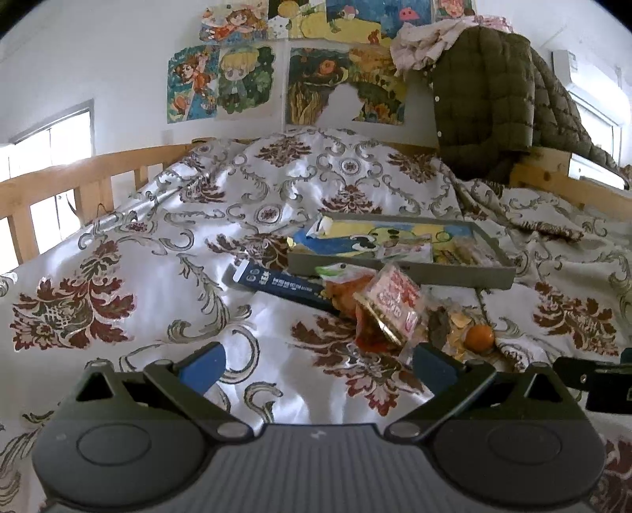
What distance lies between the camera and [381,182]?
76.0 centimetres

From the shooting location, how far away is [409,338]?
0.298m

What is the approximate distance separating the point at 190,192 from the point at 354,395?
56.3 centimetres

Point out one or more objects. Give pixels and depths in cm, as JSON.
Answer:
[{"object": "shallow grey rectangular tray", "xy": [466, 274], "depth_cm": 38.3}, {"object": "white floral-patterned bed quilt", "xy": [166, 284], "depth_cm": 29.9}, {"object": "small round orange fruit", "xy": [479, 337], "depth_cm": 28.7}, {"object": "olive quilted jacket", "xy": [494, 91], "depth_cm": 67.1}]

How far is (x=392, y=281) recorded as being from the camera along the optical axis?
333 millimetres

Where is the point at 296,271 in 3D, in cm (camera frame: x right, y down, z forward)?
(-3.4, -0.3, 43.2)

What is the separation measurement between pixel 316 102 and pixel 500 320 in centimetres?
115.0

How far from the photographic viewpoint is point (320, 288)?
0.369 metres

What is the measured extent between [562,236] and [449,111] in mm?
656

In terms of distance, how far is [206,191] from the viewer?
650 mm

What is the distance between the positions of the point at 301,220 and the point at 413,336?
405 mm

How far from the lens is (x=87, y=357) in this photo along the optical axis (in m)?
0.176

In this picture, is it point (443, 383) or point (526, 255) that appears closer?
point (443, 383)

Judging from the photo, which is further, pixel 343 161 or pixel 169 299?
pixel 343 161

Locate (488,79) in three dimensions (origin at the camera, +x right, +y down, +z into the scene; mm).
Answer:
(546, -629, 678)

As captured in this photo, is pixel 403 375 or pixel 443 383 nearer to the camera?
pixel 443 383

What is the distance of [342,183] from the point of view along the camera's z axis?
741 mm

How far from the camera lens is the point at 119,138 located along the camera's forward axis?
108.7cm
